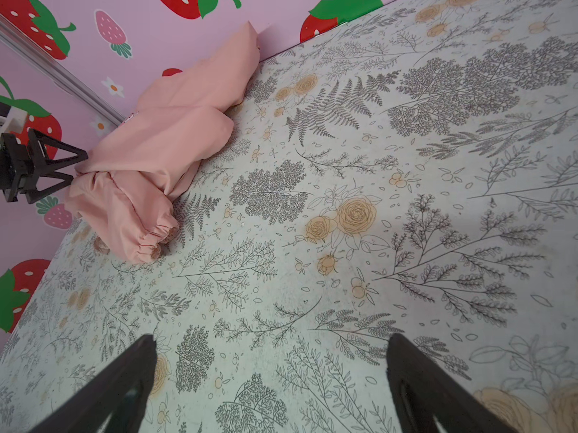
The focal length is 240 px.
(1) 10 centimetres: is the point at (301, 286) farther than that from the camera?
Solution: yep
(2) Answer this for the image: the point at (178, 125) closer to the camera than the point at (312, 374)?
Solution: nope
(3) For my depth test, please say which of the point at (243, 371) and the point at (30, 200) is the farther object.
Solution: the point at (30, 200)
(4) distance camera the point at (537, 175)
Solution: 20.1 centimetres
(5) The point at (16, 89) closer than 100 centimetres to the lens?
Solution: yep
(6) Estimate the true distance between the point at (537, 175) and the point at (16, 89).
Solution: 98.1 centimetres
(7) In three-dimensional space, how far apart are the point at (312, 374) and the point at (30, 200)?
Solution: 50.8 centimetres
